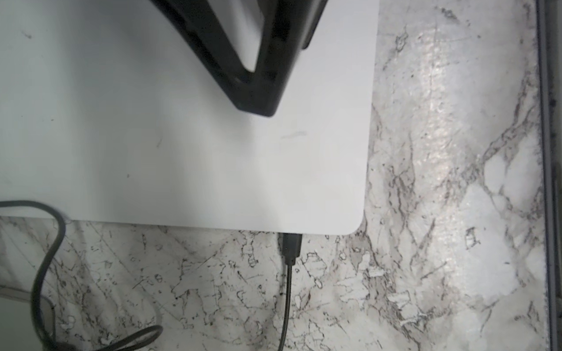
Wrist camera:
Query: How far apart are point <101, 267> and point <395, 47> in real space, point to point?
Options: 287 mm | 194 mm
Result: 194 mm
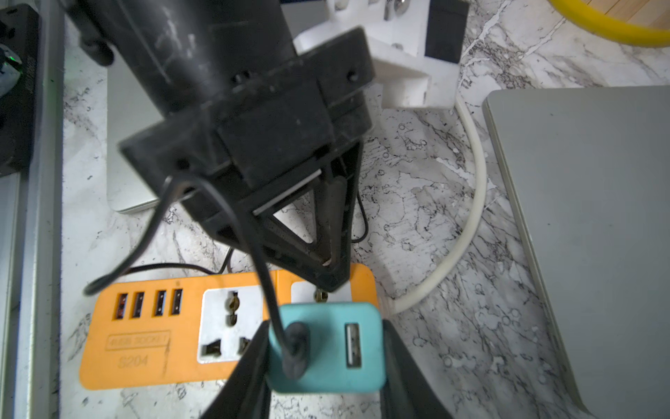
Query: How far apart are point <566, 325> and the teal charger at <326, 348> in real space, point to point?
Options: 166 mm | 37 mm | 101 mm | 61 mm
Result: 166 mm
